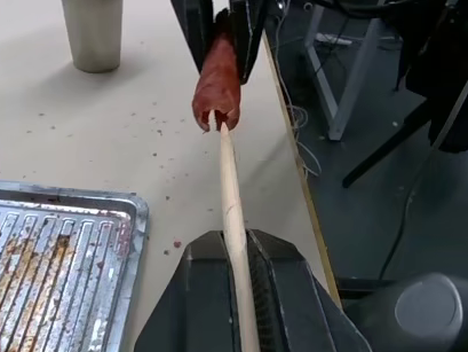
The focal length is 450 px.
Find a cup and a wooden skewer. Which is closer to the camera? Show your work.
Cup: at (89, 16), depth ≈ 40.7 cm
Wooden skewer: at (230, 210), depth ≈ 10.6 cm
Depths: 10.6 < 40.7
Closer to the camera: wooden skewer
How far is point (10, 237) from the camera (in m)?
0.28
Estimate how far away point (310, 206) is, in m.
0.33
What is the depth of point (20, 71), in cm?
42.0
